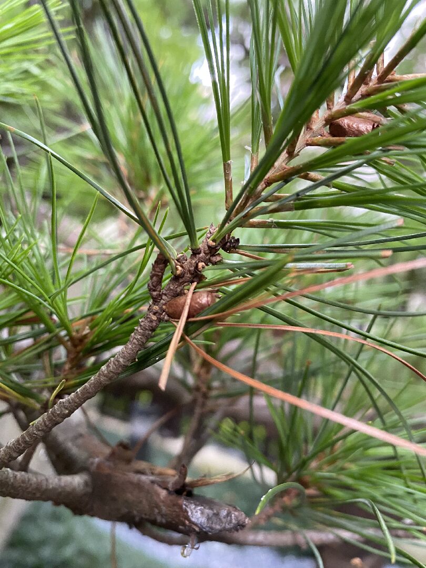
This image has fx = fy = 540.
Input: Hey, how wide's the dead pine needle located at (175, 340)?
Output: 0.001 m
